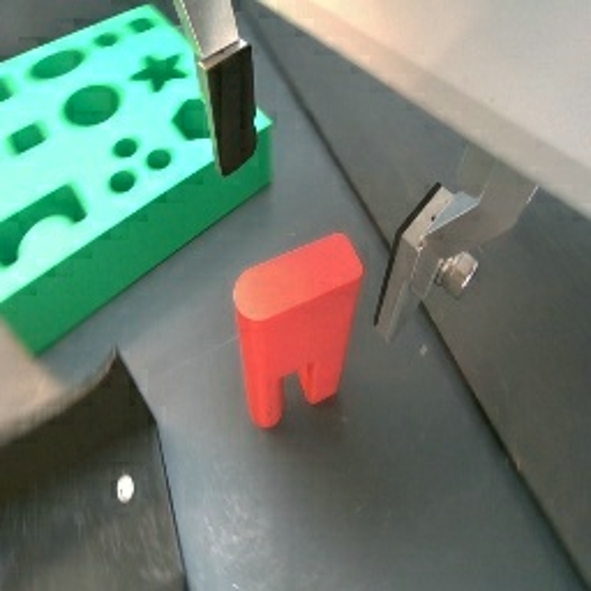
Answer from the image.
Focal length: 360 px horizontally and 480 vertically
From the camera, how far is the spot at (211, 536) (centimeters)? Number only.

21.2

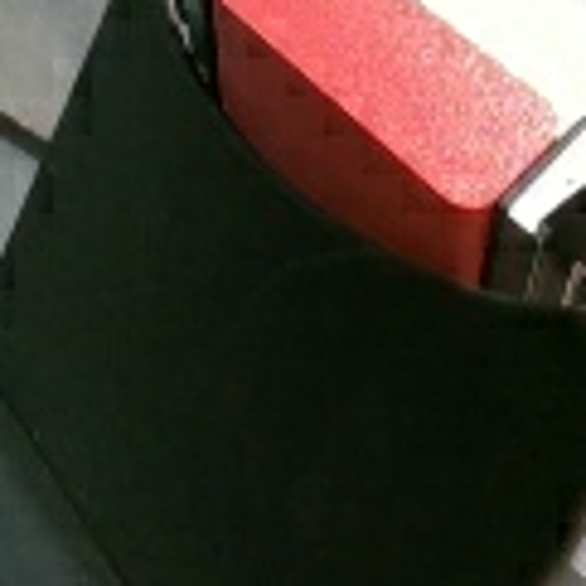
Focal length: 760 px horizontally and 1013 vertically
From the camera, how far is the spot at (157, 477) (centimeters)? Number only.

12.7

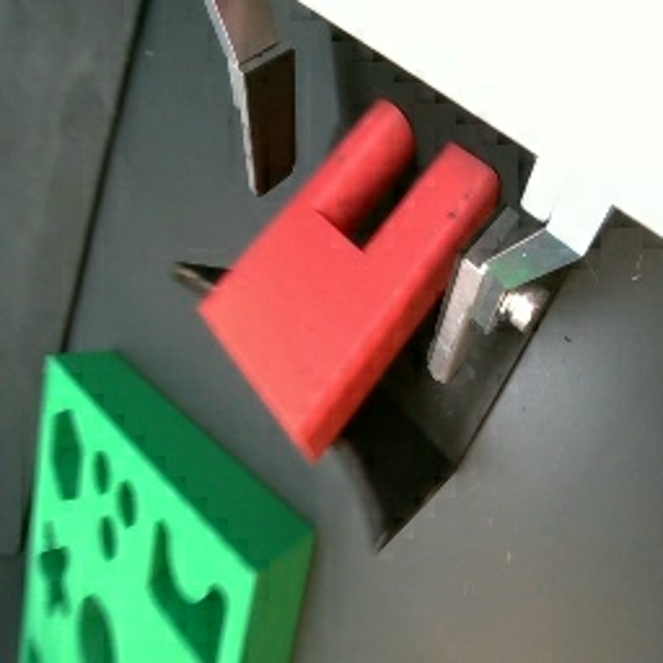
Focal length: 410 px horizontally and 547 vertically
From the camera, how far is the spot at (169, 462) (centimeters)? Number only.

23.9

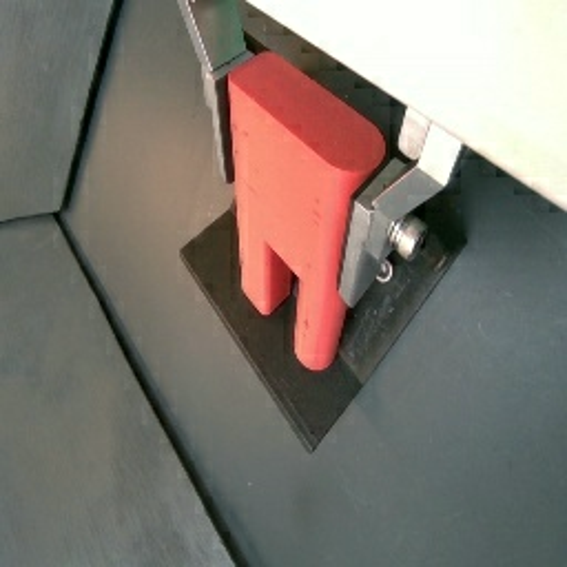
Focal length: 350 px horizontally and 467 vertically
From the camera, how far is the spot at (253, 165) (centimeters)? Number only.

14.0

